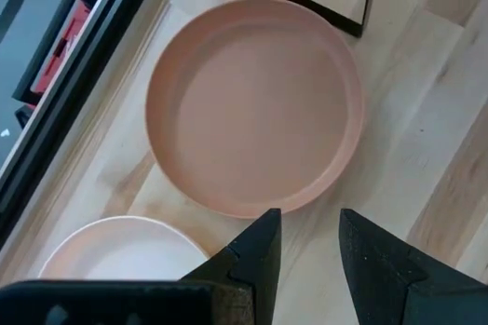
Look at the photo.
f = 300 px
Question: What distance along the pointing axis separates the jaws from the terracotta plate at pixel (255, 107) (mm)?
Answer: 176

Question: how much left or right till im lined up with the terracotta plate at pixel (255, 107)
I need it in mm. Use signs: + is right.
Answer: -39

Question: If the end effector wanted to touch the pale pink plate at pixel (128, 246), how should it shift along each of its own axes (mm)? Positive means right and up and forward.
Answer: (-157, -105, 138)

